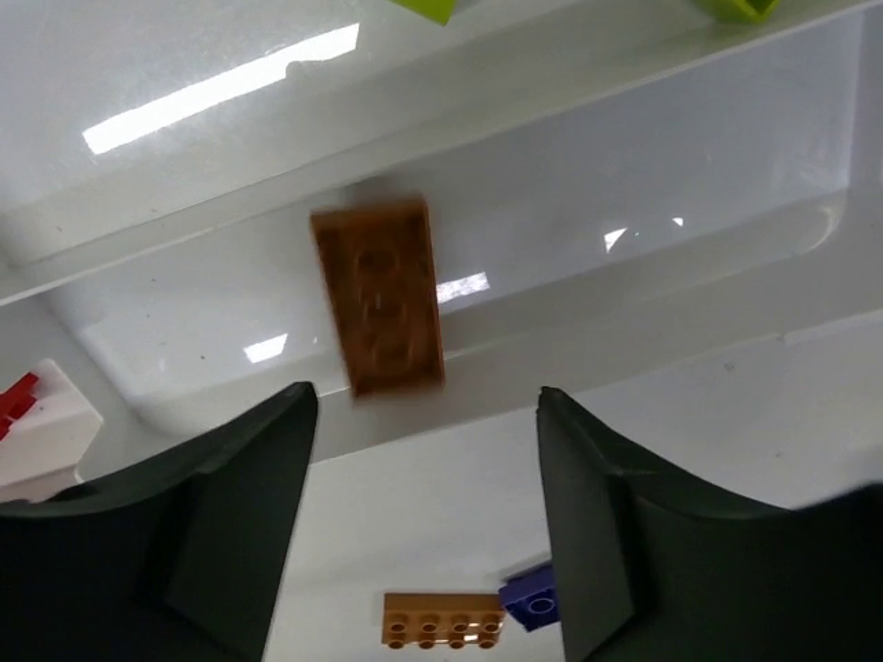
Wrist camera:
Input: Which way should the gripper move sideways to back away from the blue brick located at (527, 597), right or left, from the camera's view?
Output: left
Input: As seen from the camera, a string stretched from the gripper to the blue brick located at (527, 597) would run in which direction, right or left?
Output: right
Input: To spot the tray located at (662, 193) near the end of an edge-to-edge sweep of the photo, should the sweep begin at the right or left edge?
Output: left
